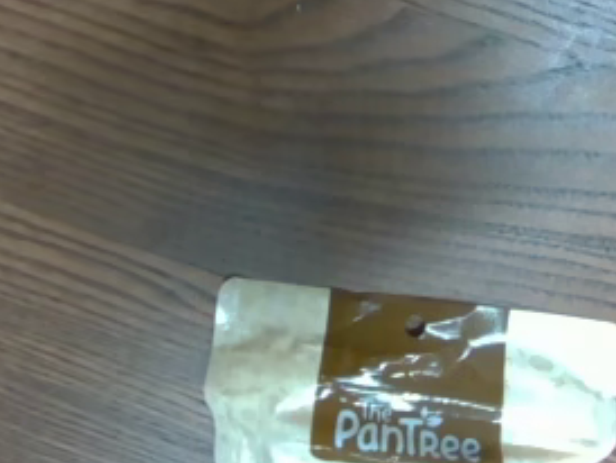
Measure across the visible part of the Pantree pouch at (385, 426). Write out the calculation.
Real size ≈ 15.3 cm
Endpoints: (212, 409), (610, 450)
Apparent size = sqrt((610 - 212)^2 + (450 - 409)^2) = 400 px
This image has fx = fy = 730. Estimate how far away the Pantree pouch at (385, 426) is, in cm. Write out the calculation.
Depth = focal length * real size / apparent size = 730 * 15.3 / 400 = 27.9 cm
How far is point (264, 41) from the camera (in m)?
0.272
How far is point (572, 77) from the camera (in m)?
0.264
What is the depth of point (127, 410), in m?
0.306
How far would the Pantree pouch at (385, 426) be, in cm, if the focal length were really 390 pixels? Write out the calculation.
Depth = focal length * real size / apparent size = 390 * 15.3 / 400 = 14.9 cm
